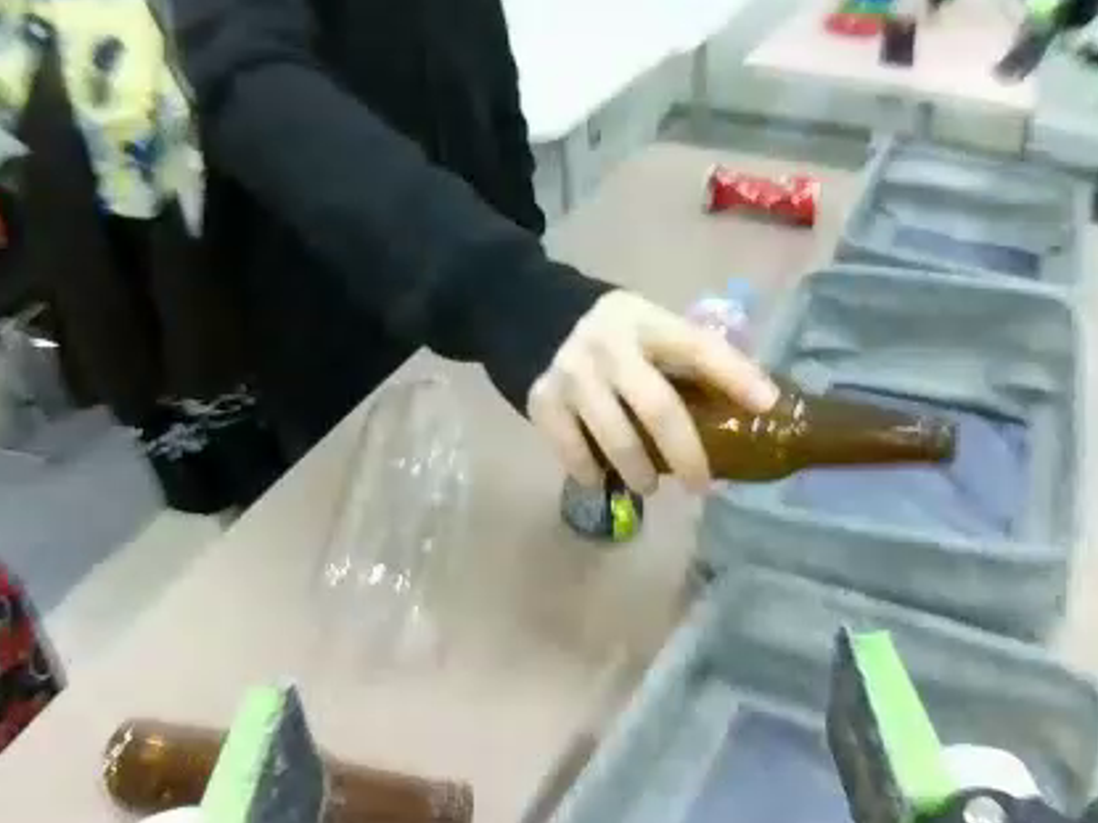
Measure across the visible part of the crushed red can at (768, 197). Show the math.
Physical size ≈ 11.9 cm
Opposite edges: (706, 191), (817, 202)
Size in pixels = √((817 − 706)² + (202 − 191)²) = 112 px
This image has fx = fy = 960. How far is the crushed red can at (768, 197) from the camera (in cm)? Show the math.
Distance from the camera = focal length × physical size / size in pixels = 960 × 11.9 / 112 = 102.0 cm
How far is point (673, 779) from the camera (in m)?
0.47
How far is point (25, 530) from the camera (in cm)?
203.7
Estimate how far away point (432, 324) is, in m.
0.51
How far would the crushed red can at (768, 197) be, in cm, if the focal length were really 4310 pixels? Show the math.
Distance from the camera = focal length × physical size / size in pixels = 4310 × 11.9 / 112 = 457.9 cm
